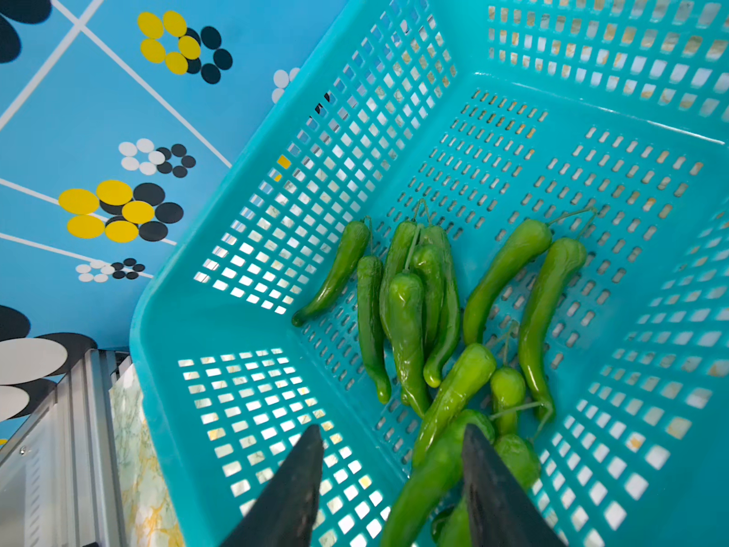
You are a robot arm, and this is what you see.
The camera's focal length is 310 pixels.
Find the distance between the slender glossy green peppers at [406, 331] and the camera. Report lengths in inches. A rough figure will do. 8
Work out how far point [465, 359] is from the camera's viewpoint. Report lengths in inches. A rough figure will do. 7
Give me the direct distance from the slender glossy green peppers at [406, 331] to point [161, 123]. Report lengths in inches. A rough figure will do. 12
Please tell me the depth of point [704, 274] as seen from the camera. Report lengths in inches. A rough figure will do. 5
